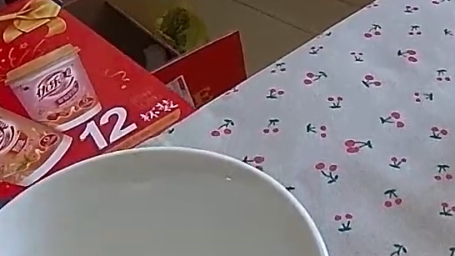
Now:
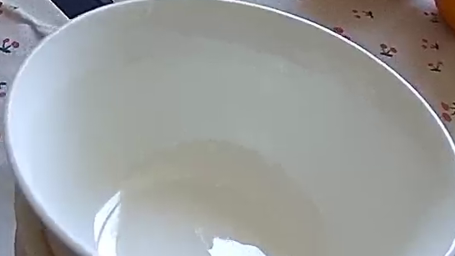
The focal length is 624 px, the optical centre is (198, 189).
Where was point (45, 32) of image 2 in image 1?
out of view
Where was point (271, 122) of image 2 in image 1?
out of view
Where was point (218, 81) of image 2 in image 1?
out of view
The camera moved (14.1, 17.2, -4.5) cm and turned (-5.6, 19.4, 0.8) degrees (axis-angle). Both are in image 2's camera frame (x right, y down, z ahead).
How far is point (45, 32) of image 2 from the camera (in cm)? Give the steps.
Same point in image 1: out of view, so can't triangulate
Depth ≈ 32.8 cm
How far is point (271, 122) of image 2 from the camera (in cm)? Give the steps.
Same point in image 1: out of view, so can't triangulate
Depth ≈ 16.7 cm
